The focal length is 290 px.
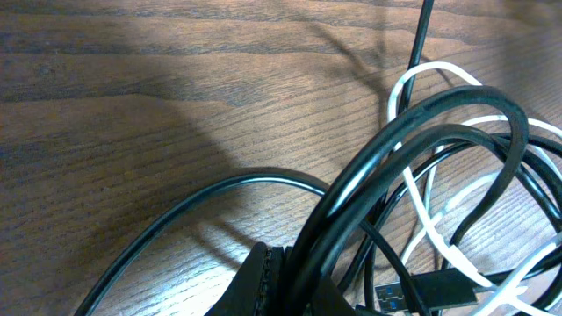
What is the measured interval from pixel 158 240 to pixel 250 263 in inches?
1.93

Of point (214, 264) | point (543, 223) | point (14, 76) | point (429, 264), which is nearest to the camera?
point (14, 76)

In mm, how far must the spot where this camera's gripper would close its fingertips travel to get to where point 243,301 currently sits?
37

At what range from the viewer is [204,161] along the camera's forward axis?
11.5 centimetres

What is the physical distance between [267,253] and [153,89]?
2.89 inches

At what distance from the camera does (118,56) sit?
0.337ft

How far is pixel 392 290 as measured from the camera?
126mm

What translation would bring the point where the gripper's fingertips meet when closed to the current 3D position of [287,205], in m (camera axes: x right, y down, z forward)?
(0.003, -0.012, 0.036)

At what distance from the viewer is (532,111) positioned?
0.775 ft

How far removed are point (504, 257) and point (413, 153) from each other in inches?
8.16

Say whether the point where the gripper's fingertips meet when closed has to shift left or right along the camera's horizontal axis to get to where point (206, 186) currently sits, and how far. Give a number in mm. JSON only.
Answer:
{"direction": "left", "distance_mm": 30}

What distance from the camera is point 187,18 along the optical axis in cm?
11.4

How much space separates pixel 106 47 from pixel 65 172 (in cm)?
4.6

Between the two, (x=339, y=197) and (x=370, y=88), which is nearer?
(x=339, y=197)

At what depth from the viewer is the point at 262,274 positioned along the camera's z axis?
7.3cm

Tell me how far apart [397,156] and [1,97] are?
11.9cm

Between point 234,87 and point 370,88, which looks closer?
point 234,87

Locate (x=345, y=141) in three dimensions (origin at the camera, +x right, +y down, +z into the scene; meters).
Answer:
(0.032, -0.009, 0.147)

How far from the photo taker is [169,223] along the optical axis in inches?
4.27

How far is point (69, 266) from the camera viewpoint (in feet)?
0.310

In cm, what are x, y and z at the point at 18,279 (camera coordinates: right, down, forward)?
(-8.3, 3.8, 8.9)

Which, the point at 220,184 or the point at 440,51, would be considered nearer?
the point at 220,184

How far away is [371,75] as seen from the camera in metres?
0.157

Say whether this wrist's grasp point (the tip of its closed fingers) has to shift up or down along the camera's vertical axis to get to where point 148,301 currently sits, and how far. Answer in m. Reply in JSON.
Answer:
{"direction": "down", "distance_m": 0.019}

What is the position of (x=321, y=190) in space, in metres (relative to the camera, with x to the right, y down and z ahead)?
(0.019, 0.016, 0.138)

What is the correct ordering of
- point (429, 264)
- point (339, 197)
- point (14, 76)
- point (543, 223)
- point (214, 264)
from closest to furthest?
point (339, 197) → point (14, 76) → point (214, 264) → point (429, 264) → point (543, 223)

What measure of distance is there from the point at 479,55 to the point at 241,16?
17.9 centimetres
